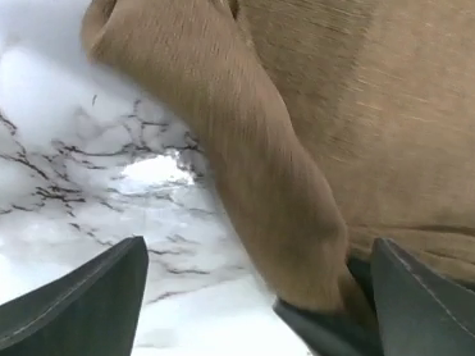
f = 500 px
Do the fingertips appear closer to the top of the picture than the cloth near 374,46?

No.

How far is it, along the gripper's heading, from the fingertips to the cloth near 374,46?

It's 8.3 cm.

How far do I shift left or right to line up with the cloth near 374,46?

It's 4.3 cm right.

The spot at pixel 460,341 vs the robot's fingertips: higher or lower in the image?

In the image, the spot at pixel 460,341 appears lower than the robot's fingertips.

